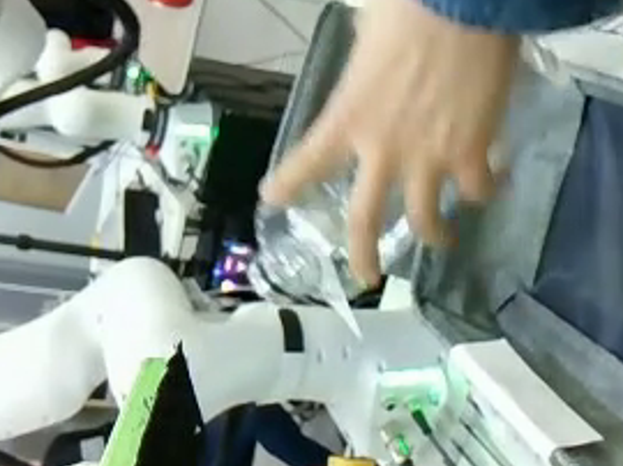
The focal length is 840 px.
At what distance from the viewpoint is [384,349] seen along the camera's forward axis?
37.69 inches

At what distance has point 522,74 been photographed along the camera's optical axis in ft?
1.997

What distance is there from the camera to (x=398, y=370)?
96.5 cm

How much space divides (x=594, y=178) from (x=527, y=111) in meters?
0.074

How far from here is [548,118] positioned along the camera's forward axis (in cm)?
61.0

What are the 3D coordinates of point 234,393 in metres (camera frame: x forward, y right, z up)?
(0.928, -0.088, -0.179)

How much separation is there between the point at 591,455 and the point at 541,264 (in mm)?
199

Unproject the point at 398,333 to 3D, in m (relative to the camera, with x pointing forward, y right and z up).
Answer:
(0.953, 0.097, -0.115)

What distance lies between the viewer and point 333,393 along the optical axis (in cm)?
98.1

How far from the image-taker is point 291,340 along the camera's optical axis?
0.952m

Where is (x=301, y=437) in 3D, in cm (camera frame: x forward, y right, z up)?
(232.3, -3.5, -57.5)

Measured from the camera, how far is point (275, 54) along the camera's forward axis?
98.30 inches

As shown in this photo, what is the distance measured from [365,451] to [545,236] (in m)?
0.497

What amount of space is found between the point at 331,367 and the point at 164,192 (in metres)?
1.131

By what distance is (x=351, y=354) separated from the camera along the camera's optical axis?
0.963 meters

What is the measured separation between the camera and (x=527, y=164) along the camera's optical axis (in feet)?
2.048
